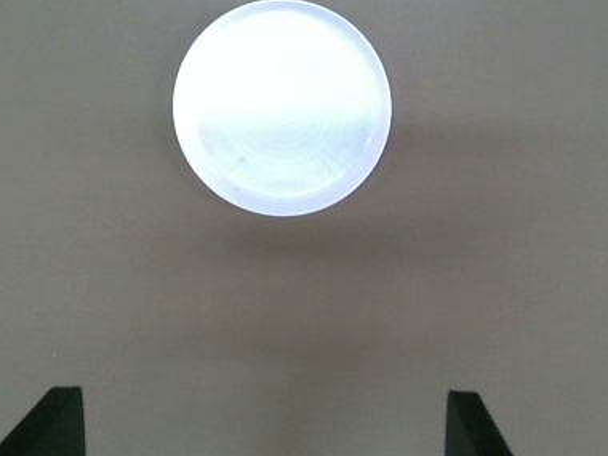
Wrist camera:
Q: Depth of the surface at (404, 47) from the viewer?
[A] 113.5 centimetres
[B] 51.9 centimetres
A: [B]
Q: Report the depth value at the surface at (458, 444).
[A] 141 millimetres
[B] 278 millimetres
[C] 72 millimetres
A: [A]
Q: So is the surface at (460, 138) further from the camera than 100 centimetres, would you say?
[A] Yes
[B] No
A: [B]
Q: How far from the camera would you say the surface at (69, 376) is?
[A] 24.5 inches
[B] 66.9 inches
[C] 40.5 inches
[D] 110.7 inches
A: [A]
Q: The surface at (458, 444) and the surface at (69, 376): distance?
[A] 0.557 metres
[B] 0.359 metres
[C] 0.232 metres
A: [A]
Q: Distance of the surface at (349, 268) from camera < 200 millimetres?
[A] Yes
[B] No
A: [B]
